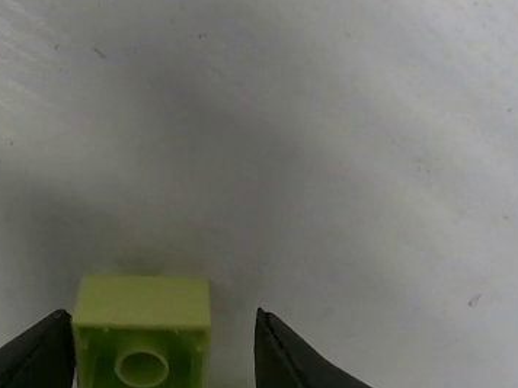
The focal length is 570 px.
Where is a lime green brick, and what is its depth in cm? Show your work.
Position in the image: (140, 327)
Endpoints: (75, 343), (209, 347)
Size in the image = sqrt((209 - 75)^2 + (347 - 343)^2) = 134 px
True size ≈ 3.1 cm
Distance = focal length * true size / size in the image = 570 * 3.1 / 134 = 13.2 cm
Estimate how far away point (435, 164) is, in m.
0.134
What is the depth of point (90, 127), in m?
0.127
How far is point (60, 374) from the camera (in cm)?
13.6
